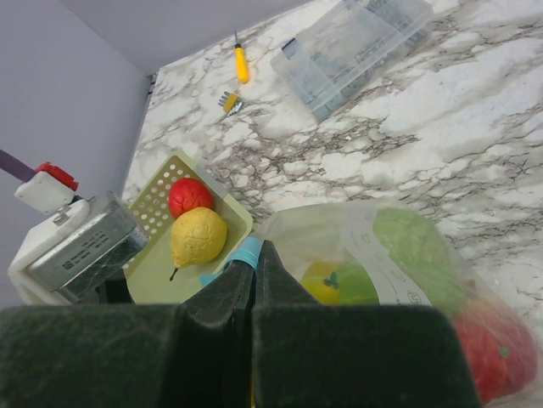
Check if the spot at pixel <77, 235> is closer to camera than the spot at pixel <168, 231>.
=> yep
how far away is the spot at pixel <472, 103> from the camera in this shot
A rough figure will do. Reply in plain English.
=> In this image, the depth of the spot at pixel <472, 103> is roughly 39 cm.
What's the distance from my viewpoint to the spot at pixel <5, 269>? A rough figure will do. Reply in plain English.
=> The range from the camera to the spot at pixel <5, 269> is 53 cm.
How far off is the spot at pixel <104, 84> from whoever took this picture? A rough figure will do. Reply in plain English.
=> Seen from the camera, the spot at pixel <104, 84> lies at a depth of 72 cm.
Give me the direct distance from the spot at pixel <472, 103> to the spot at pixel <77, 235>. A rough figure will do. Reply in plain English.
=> Measured point to point, the spot at pixel <472, 103> and the spot at pixel <77, 235> are 42 cm apart.
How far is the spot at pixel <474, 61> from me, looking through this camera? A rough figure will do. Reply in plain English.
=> The camera is separated from the spot at pixel <474, 61> by 40 cm.
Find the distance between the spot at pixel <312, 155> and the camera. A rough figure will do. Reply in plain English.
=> From the viewpoint of this photo, the spot at pixel <312, 155> is 47 cm away.
